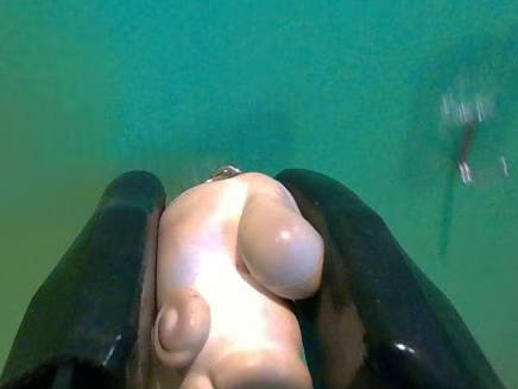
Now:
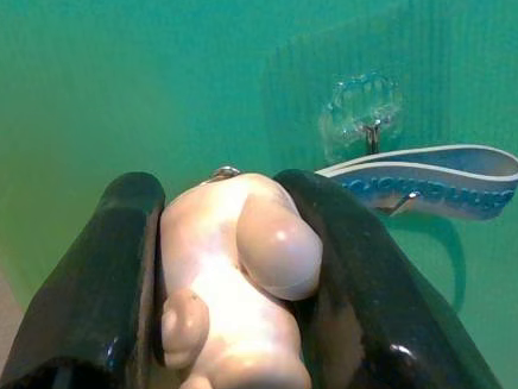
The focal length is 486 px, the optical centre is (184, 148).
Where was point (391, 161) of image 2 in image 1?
hidden
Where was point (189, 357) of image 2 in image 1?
moved
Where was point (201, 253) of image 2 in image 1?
moved
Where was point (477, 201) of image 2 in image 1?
hidden
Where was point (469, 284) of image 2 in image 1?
hidden
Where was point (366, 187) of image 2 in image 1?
hidden
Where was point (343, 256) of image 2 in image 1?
on the gripper
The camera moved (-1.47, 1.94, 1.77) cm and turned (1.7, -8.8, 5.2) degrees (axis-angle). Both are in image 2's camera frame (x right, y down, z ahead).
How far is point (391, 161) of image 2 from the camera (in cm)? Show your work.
In image 1: hidden, so can't triangulate
Depth by eye ≈ 11.8 cm
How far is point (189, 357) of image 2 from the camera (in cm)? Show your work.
In image 1: it moved, so can't triangulate
Depth by eye ≈ 6.8 cm
